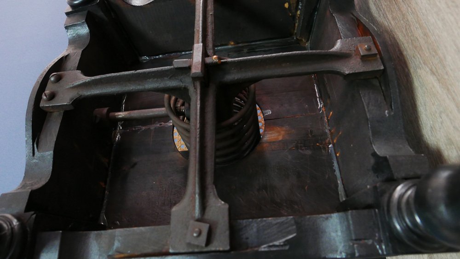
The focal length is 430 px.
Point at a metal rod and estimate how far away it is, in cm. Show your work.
Pixel: (138, 114)
Edge pixels: (108, 117), (166, 112)
Span in pixels = √((166 - 108)² + (117 - 112)²) = 58 px
Physical span ≈ 6.7 cm
Distance = focal length × physical span / span in pixels = 430 × 6.7 / 58 = 49.7 cm
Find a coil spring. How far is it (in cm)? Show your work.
Pixel: (226, 130)
Edge pixels: (171, 119), (259, 132)
Span in pixels = √((259 - 171)² + (132 - 119)²) = 89 px
Physical span ≈ 9.6 cm
Distance = focal length × physical span / span in pixels = 430 × 9.6 / 89 = 46.4 cm
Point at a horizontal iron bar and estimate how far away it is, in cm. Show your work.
Pixel: (219, 73)
Edge pixels: (42, 101), (378, 57)
Span in pixels = √((378 - 42)² + (101 - 57)²) = 339 px
Physical span ≈ 31.9 cm
Distance = focal length × physical span / span in pixels = 430 × 31.9 / 339 = 40.5 cm
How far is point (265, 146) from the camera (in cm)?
49.7
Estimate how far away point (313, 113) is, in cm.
50.7
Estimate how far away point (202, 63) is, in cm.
39.6
